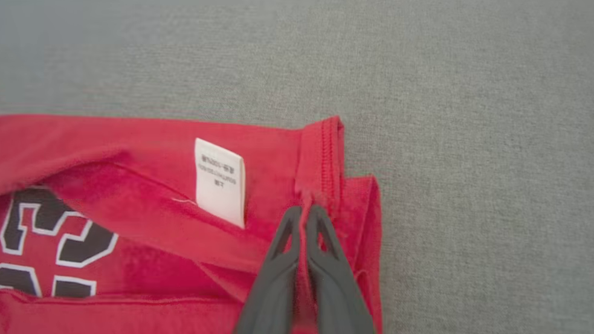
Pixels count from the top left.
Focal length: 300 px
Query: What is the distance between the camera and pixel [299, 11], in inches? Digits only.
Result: 10.2
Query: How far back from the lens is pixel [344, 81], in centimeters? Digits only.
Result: 20.7
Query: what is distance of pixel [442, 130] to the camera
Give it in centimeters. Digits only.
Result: 17.6
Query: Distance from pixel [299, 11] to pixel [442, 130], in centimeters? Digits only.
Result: 15.8
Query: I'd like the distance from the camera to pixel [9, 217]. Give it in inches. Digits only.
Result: 6.8
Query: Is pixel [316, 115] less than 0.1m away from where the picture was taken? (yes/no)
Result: No.
